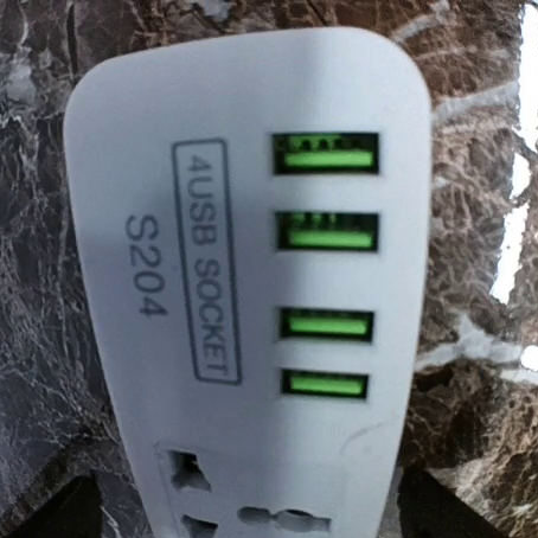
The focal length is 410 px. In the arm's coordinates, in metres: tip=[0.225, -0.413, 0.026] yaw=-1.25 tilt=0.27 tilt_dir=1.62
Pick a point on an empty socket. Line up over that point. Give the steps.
Empty socket: pixel (256, 499)
Going straight down, the gripper lands at: (255, 501)
Error right in the image ≈ 0.005 m
Error up in the image ≈ 0.024 m
Image right, in the arm's axes = (cos(yaw), sin(yaw)) = (cos(-1.25), sin(-1.25)) = (0.315, -0.949)
Image up, in the arm's axes = (-sin(yaw), cos(yaw)) = (0.949, 0.315)
Move = error right × image right + error up × image up = 0.005 × (0.315, -0.949) + 0.024 × (0.949, 0.315) = (0.024, 0.003) m
Goal = tip + move = (0.225, -0.413) + (0.024, 0.003) = (0.249, -0.410) m
Distance to move = √(0.024² + 0.003²) = 0.024 m
Already lined up (within 0.02 m)? 0.024 ≥ 0.02, so no
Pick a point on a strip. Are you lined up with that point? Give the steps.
Strip: pixel (245, 298)
Going straight down, the gripper lands at: (255, 501)
Error right in the image ≈ 0.004 m
Error up in the image ≈ 0.063 m
Image right, in the arm's axes = (cos(yaw), sin(yaw)) = (cos(-1.25), sin(-1.25)) = (0.315, -0.949)
Image up, in the arm's axes = (-sin(yaw), cos(yaw)) = (0.949, 0.315)
Move = error right × image right + error up × image up = 0.004 × (0.315, -0.949) + 0.063 × (0.949, 0.315) = (0.061, 0.016) m
Goal = tip + move = (0.225, -0.413) + (0.061, 0.016) = (0.286, -0.397) m
Distance to move = √(0.061² + 0.016²) = 0.063 m
Lined up (within 0.02 m)? 0.063 ≥ 0.02, so no
